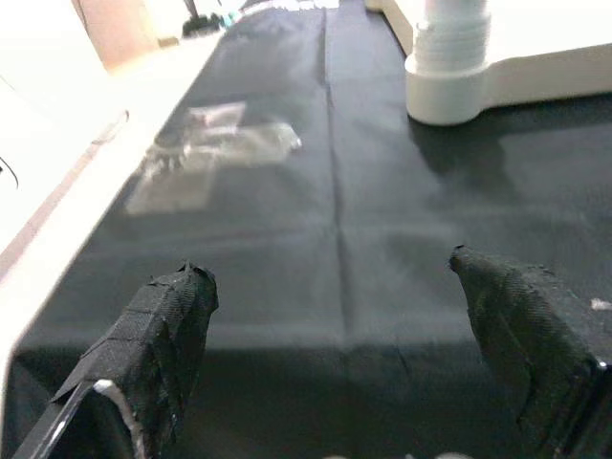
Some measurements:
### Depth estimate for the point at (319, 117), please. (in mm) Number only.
320

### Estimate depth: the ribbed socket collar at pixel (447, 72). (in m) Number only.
0.251

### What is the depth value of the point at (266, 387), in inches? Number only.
6.5

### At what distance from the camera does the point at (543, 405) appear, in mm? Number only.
67

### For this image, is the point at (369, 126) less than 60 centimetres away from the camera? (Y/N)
Y

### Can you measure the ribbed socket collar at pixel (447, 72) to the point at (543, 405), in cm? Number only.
23.2

